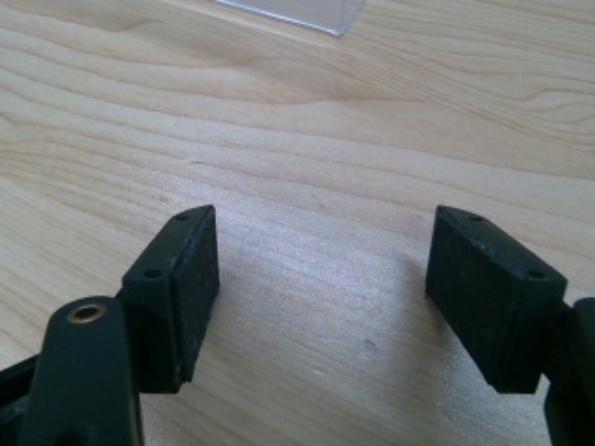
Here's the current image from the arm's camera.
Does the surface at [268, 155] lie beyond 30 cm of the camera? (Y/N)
N

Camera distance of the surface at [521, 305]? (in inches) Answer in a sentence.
Seen from the camera, the surface at [521, 305] lies at a depth of 2.6 in.

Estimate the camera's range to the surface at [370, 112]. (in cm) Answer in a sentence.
The surface at [370, 112] is at a depth of 14.1 cm.

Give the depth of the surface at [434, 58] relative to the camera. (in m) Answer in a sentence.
The distance between the lens and the surface at [434, 58] is 0.155 m.

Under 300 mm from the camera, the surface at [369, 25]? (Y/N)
Y

